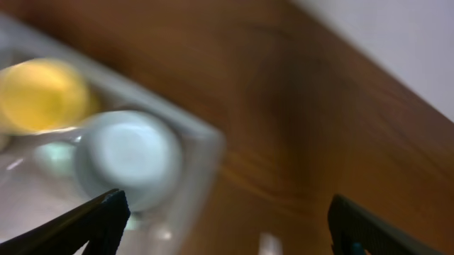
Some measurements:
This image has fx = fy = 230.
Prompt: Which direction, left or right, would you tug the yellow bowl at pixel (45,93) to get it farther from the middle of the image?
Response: Left.

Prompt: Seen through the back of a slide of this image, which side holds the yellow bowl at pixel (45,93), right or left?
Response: Right.

